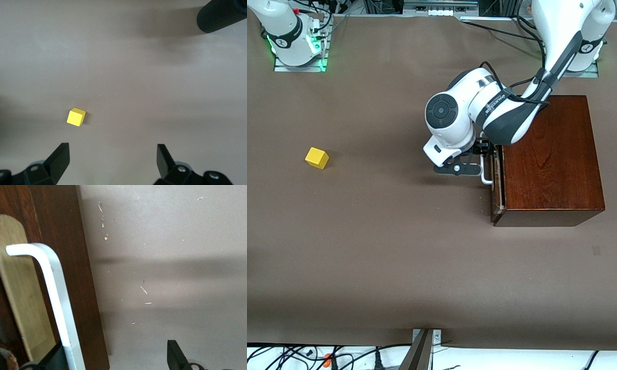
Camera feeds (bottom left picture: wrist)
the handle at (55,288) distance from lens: 127 mm
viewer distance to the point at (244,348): 251 mm
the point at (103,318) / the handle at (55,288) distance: 189 mm
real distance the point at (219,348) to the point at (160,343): 96 mm
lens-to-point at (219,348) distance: 261 mm
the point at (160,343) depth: 287 mm
